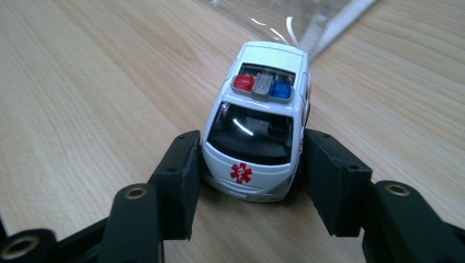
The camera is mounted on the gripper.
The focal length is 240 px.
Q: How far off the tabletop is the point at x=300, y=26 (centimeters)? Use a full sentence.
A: Measured up from the tabletop, the point at x=300, y=26 is at 0.0 cm.
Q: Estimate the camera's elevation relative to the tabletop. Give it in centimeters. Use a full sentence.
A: The camera is 10.5 cm above the tabletop.
